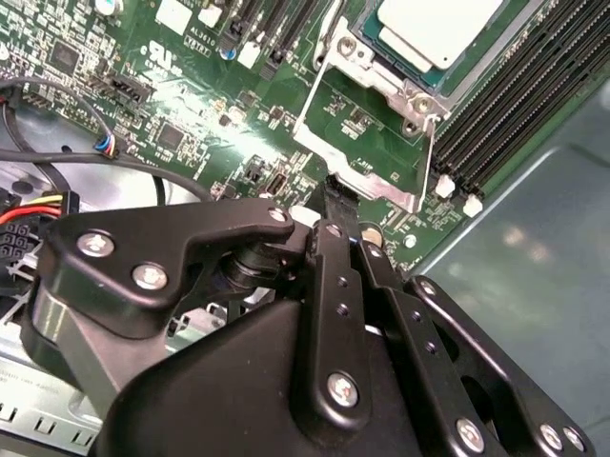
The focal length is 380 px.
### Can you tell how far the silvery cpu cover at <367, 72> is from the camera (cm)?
17.4 centimetres.

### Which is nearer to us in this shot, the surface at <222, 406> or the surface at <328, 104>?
The surface at <222, 406> is closer to the camera.

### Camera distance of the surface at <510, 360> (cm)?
10.2 centimetres, roughly.

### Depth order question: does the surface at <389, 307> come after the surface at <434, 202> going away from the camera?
No.

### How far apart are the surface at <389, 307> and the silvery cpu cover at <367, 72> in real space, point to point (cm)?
Close to 12.0 centimetres.

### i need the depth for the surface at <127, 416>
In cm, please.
Somewhere near 5.1 centimetres.

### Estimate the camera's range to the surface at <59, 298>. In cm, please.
I'd say 6.7 centimetres.

